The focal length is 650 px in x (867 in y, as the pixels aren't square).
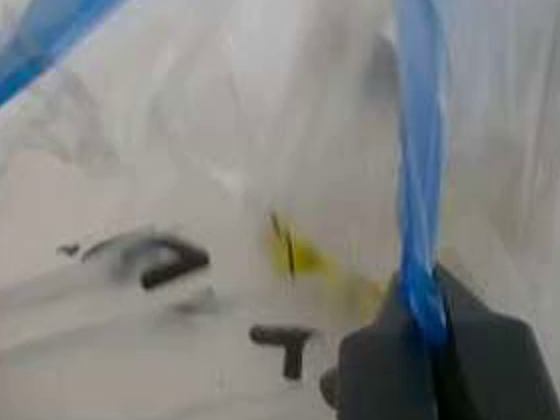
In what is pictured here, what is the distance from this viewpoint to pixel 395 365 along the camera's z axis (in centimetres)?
10.9

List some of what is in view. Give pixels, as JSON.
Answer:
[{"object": "bag", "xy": [321, 197]}]

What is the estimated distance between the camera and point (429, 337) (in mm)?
115

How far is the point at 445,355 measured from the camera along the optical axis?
112 mm

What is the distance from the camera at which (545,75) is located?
1.245 ft

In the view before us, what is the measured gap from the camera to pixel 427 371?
107 mm

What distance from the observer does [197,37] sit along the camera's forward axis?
1.906 ft

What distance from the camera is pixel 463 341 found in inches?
4.32
